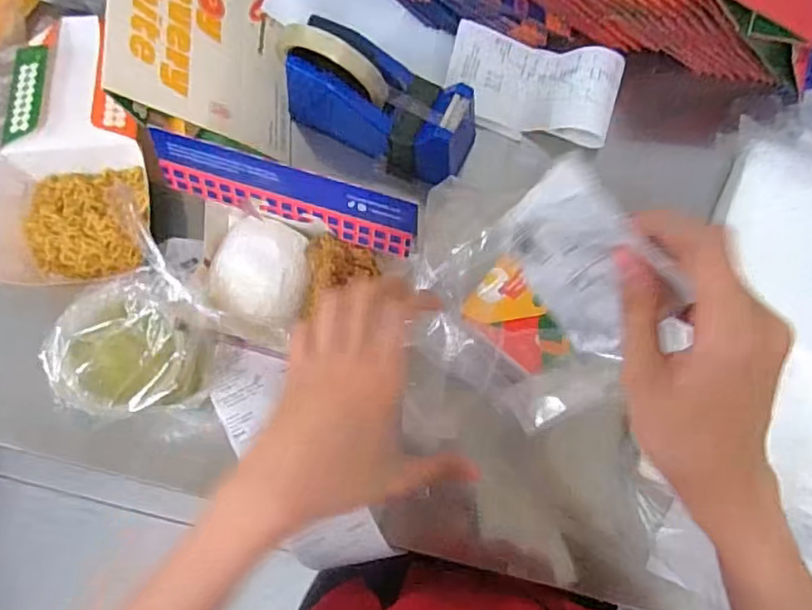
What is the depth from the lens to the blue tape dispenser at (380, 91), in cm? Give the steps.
Edges: (284, 49), (473, 143)
Actual size across the line of sight ≈ 17.3 cm
Size in the image = √((473 - 284)² + (143 - 49)²) = 211 px
Focal length ≈ 600 px
Distance = focal length × actual size / size in the image = 600 × 17.3 / 211 = 49.2 cm
